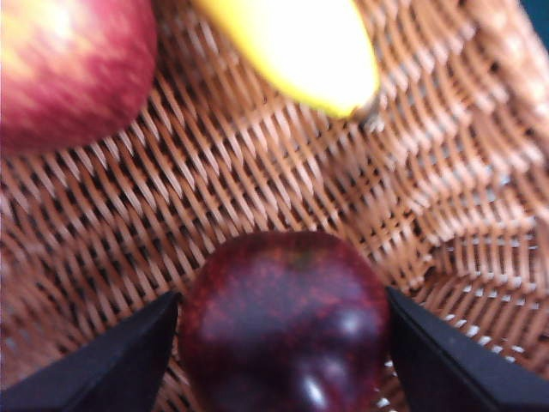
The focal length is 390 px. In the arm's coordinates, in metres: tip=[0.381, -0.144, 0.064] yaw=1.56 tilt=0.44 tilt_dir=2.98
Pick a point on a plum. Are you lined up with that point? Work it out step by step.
Plum: pixel (283, 326)
Where the gripper would land: (283, 300)
Gap right in the picture ≈ -0.003 m
Gap up in the picture ≈ 0.000 m
Picture right, in the arm's axes = (cos(yaw), sin(yaw)) = (cos(1.56), sin(1.56)) = (0.011, 1.000)
Picture up, in the arm's axes = (-sin(yaw), cos(yaw)) = (-1.000, 0.011)
Move = gap right * picture right + gap up * picture up = -0.003 * (0.011, 1.000) + 0.000 * (-1.000, 0.011) = (0.000, -0.003) m
New position = tip + move = (0.381, -0.144) + (0.000, -0.003) = (0.381, -0.147) m
Length of the move = sqrt(0.000^2 + (-0.003)^2) = 0.003 m
Lined up (within 0.02 m)? 0.003 < 0.02, so yes
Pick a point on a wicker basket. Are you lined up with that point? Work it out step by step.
Wicker basket: pixel (258, 180)
Where the gripper would land: (283, 300)
Gap right in the picture ≈ -0.007 m
Gap up in the picture ≈ 0.042 m
Picture right, in the arm's axes = (cos(yaw), sin(yaw)) = (cos(1.56), sin(1.56)) = (0.011, 1.000)
Picture up, in the arm's axes = (-sin(yaw), cos(yaw)) = (-1.000, 0.011)
Move = gap right * picture right + gap up * picture up = -0.007 * (0.011, 1.000) + 0.042 * (-1.000, 0.011) = (-0.042, -0.007) m
New position = tip + move = (0.381, -0.144) + (-0.042, -0.007) = (0.339, -0.151) m
Length of the move = sqrt((-0.042)^2 + (-0.007)^2) = 0.043 m
Lined up (within 0.02 m)? 0.043 >= 0.02, so no
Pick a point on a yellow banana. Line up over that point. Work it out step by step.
Yellow banana: pixel (300, 47)
Where the gripper would land: (283, 300)
Gap right in the picture ≈ 0.004 m
Gap up in the picture ≈ 0.075 m
Picture right, in the arm's axes = (cos(yaw), sin(yaw)) = (cos(1.56), sin(1.56)) = (0.011, 1.000)
Picture up, in the arm's axes = (-sin(yaw), cos(yaw)) = (-1.000, 0.011)
Move = gap right * picture right + gap up * picture up = 0.004 * (0.011, 1.000) + 0.075 * (-1.000, 0.011) = (-0.075, 0.005) m
New position = tip + move = (0.381, -0.144) + (-0.075, 0.005) = (0.306, -0.139) m
Length of the move = sqrt((-0.075)^2 + 0.005^2) = 0.075 m
Lined up before moving (within 0.02 m)? 0.075 >= 0.02, so no
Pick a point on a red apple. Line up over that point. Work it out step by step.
Red apple: pixel (69, 69)
Where the gripper would land: (283, 300)
Gap right in the picture ≈ -0.051 m
Gap up in the picture ≈ 0.058 m
Picture right, in the arm's axes = (cos(yaw), sin(yaw)) = (cos(1.56), sin(1.56)) = (0.011, 1.000)
Picture up, in the arm's axes = (-sin(yaw), cos(yaw)) = (-1.000, 0.011)
Move = gap right * picture right + gap up * picture up = -0.051 * (0.011, 1.000) + 0.058 * (-1.000, 0.011) = (-0.059, -0.050) m
New position = tip + move = (0.381, -0.144) + (-0.059, -0.050) = (0.322, -0.194) m
Length of the move = sqrt((-0.059)^2 + (-0.050)^2) = 0.077 m
Lined up before moving (within 0.02 m)? 0.077 >= 0.02, so no
